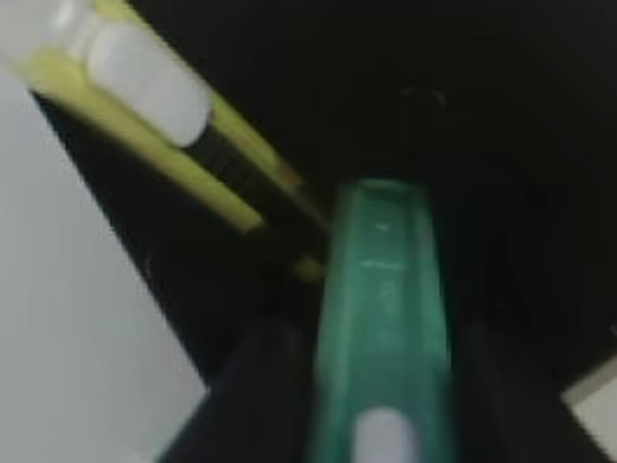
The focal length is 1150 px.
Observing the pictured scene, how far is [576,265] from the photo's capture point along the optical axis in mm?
136

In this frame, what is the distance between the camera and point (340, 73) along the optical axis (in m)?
0.144

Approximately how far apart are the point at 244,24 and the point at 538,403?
6.8 centimetres

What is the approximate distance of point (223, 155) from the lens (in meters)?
0.167

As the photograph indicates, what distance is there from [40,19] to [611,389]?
0.150 metres

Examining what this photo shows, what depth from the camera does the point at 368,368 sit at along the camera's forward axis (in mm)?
107

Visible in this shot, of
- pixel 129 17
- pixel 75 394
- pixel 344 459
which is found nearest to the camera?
pixel 344 459

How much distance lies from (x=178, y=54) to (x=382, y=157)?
0.097 ft

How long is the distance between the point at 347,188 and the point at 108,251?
111 mm

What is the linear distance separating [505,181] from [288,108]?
28 mm

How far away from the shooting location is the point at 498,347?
4.54 inches

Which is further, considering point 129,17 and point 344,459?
point 129,17

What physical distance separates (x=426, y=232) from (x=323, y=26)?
0.102 feet

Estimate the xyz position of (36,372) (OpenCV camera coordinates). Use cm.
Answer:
(-5.3, 2.7, 23.3)

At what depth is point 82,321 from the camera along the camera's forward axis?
0.775ft

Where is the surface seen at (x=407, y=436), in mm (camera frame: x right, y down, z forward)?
(8, 16, 95)

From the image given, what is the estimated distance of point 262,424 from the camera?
0.323ft

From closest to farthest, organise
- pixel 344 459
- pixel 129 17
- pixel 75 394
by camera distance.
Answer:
1. pixel 344 459
2. pixel 129 17
3. pixel 75 394

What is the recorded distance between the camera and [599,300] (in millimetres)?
134

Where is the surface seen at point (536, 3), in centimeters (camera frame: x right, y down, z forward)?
(3.0, -2.9, 14.6)

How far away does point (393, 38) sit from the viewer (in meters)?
0.145
